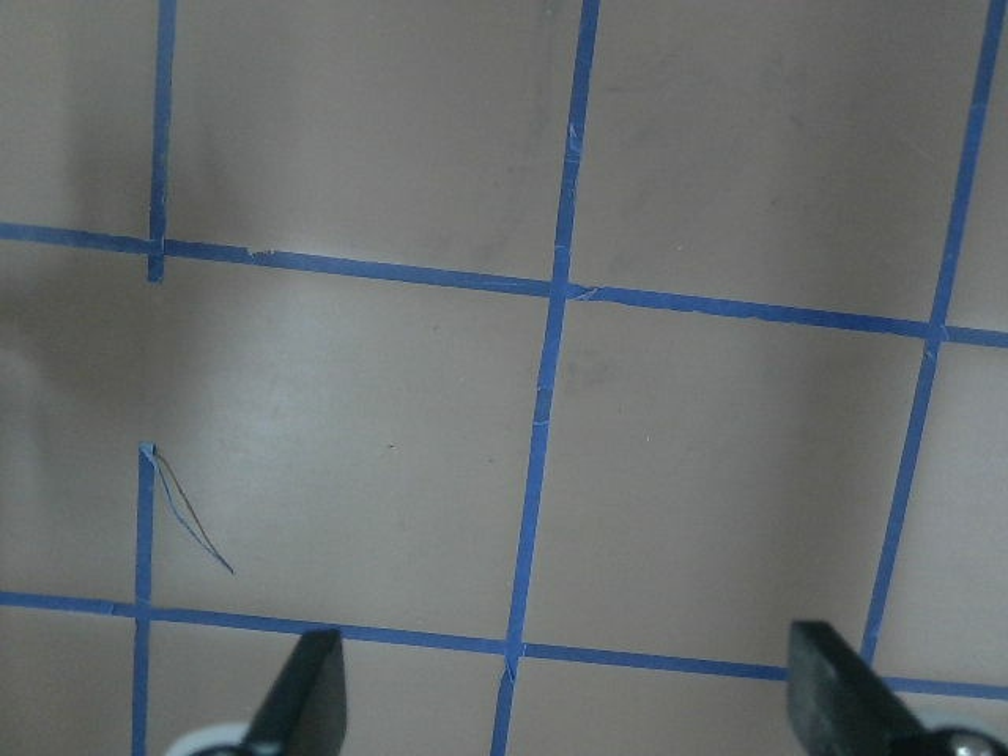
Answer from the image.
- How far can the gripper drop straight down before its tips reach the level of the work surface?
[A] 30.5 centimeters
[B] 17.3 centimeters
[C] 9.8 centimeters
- [A] 30.5 centimeters
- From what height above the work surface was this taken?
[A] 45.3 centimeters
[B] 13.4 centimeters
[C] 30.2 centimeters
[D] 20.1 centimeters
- [A] 45.3 centimeters
